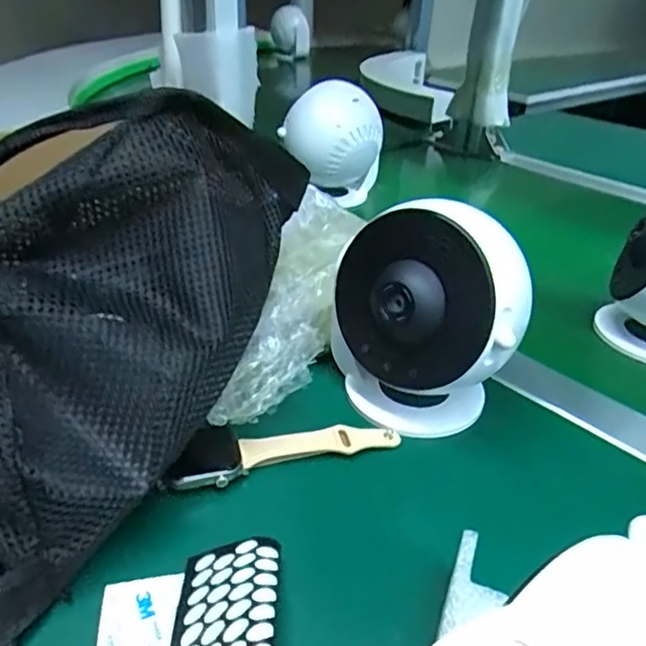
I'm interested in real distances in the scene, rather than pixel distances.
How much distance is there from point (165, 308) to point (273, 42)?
1.696 m

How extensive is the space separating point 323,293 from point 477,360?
0.111m

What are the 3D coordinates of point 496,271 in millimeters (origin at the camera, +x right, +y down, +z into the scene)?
(87, -26, 297)

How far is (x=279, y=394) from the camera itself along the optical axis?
0.319m

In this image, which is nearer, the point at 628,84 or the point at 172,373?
the point at 172,373

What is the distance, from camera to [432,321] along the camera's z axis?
31.1cm

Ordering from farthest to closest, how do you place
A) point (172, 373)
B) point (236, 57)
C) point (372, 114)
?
point (372, 114) > point (236, 57) > point (172, 373)

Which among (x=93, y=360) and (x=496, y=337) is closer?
(x=93, y=360)

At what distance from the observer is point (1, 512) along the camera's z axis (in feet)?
0.763

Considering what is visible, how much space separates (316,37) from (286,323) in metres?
2.040

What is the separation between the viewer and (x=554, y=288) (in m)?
0.950

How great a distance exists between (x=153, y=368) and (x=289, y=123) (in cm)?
42.8

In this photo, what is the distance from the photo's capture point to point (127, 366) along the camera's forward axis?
0.258 metres

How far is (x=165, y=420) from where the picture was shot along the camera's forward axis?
0.265 metres

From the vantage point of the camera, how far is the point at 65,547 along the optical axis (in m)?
0.240

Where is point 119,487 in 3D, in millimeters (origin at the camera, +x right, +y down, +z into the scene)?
(-86, 70, 252)

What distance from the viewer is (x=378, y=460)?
1.082 feet

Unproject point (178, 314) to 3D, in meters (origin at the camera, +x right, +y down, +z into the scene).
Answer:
(-0.070, -0.004, 0.287)

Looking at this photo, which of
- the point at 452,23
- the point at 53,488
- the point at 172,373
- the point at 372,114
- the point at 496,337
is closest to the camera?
the point at 53,488

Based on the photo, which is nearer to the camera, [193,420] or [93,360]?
[93,360]

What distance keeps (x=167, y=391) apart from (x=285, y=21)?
162.1 centimetres

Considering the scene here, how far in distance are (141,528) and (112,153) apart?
18.1cm

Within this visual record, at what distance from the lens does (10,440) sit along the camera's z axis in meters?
0.226
